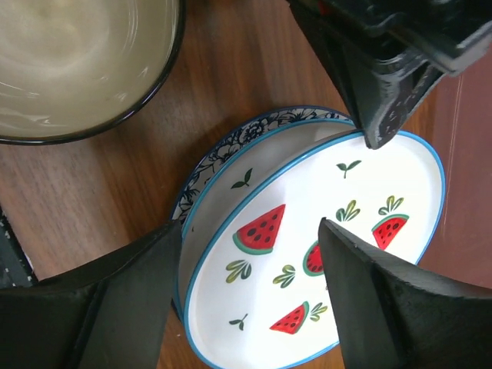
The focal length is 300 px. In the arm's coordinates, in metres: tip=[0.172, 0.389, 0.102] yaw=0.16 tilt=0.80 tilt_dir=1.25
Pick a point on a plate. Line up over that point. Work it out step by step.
Plate: at (258, 311)
Where the gripper would land: (242, 221)
Gap right in the picture ≈ 0.028 m
Gap up in the picture ≈ -0.080 m
Picture right, in the arm's axes = (cos(yaw), sin(yaw)) = (cos(0.16), sin(0.16)) = (0.987, 0.159)
Picture up, in the arm's axes = (-sin(yaw), cos(yaw)) = (-0.159, 0.987)
Move = gap right × picture right + gap up × picture up = 0.028 × (0.987, 0.159) + (-0.080) × (-0.159, 0.987) = (0.040, -0.075) m
Goal = tip + move = (0.172, 0.389) + (0.040, -0.075) = (0.212, 0.314) m
Length of the move = √(0.040² + (-0.075)²) = 0.085 m
Lined up to begin with (within 0.02 m)? 0.085 ≥ 0.02, so no
